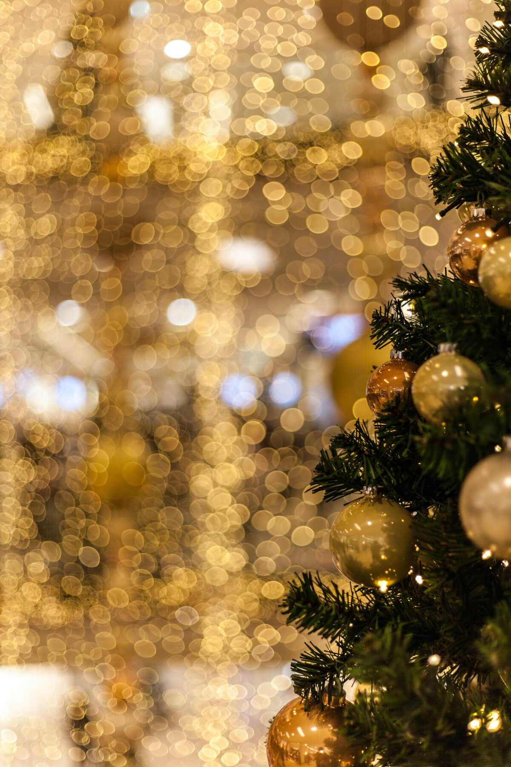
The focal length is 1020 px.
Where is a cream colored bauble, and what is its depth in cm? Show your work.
Pixel: (445, 383)
Edge pixels: (419, 413), (468, 359)
Apparent size = sqrt((468 - 419)**2 + (413 - 359)**2) = 73 px
Actual size ~ 6.1 cm
Depth = focal length * actual size / apparent size = 1020 * 6.1 / 73 = 85.2 cm
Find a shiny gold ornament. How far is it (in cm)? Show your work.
Pixel: (372, 540)
Edge pixels: (367, 487), (382, 590)
Apparent size = sqrt((382 - 367)**2 + (590 - 487)**2) = 104 px
Actual size ~ 9.5 cm
Depth = focal length * actual size / apparent size = 1020 * 9.5 / 104 = 93.2 cm
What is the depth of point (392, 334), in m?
0.99
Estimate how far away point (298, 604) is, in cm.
91.9
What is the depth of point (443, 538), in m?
0.87
